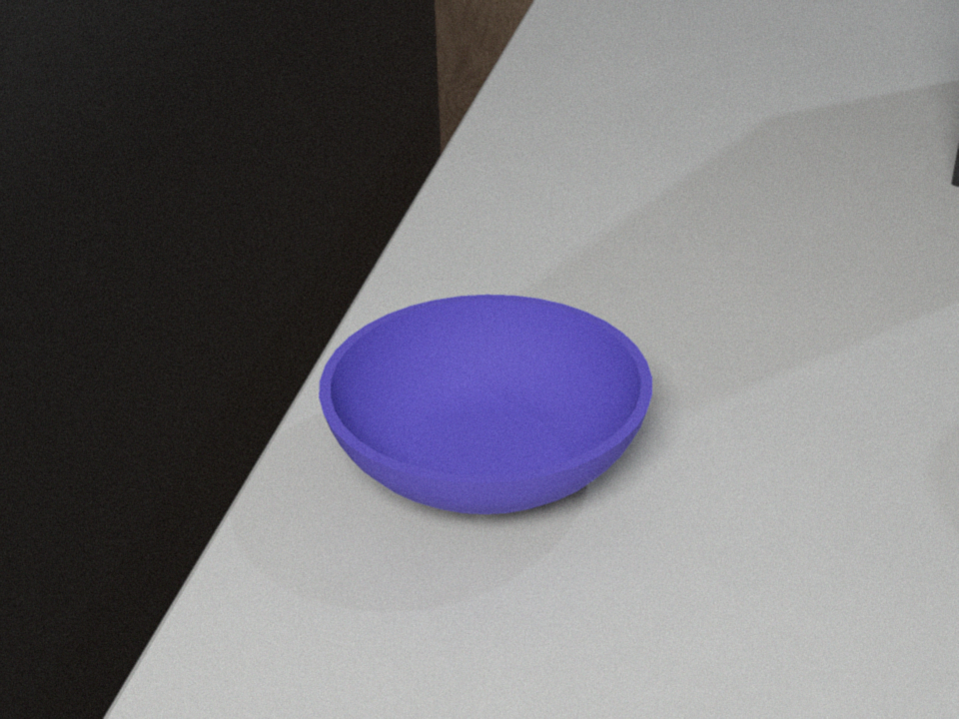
Point (330, 518) is it farther from camera than point (709, 263)? No
What is the depth value of the bowl at (485, 400)? Answer in inches. Approximately 15.2 inches
In this picture, how far from the camera is point (570, 433)? Answer in inches. Approximately 14.7 inches
Report the depth value at point (517, 429). Answer in inches. Approximately 14.8 inches
Is point (482, 436) farther from the camera than point (478, 703), or is it the other way around? Point (482, 436)
Work out how far point (478, 703) is from the bowl at (485, 400). Answer in inches. Approximately 4.3 inches
How far away from the viewer does point (568, 471) sit? Answer in inches. Approximately 12.8 inches
